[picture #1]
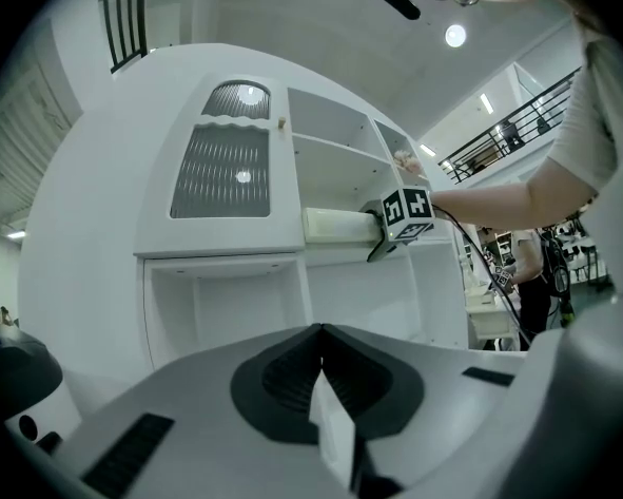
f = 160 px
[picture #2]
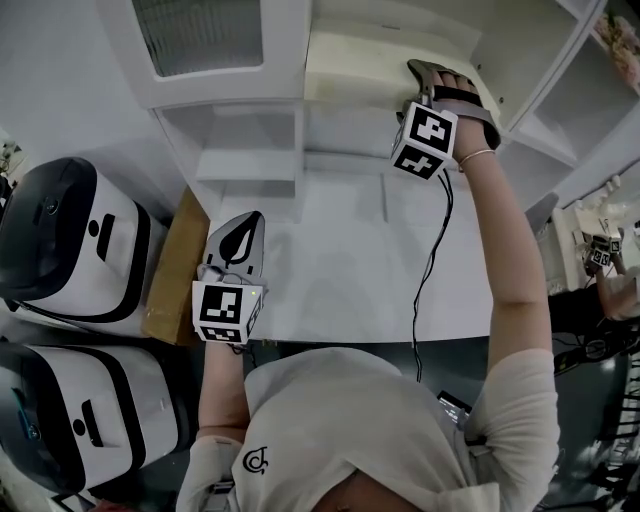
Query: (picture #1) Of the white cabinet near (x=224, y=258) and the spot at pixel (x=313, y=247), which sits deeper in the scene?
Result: The spot at pixel (x=313, y=247).
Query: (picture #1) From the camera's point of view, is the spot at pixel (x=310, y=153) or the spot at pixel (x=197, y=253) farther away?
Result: The spot at pixel (x=310, y=153).
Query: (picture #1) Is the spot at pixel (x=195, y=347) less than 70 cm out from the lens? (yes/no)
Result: Yes.
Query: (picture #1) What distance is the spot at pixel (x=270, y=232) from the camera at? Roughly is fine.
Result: Approximately 26 cm.
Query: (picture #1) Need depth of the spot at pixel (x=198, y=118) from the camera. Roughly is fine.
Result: Approximately 26 cm.
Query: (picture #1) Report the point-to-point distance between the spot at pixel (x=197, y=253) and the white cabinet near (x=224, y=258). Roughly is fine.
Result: Approximately 4 cm.
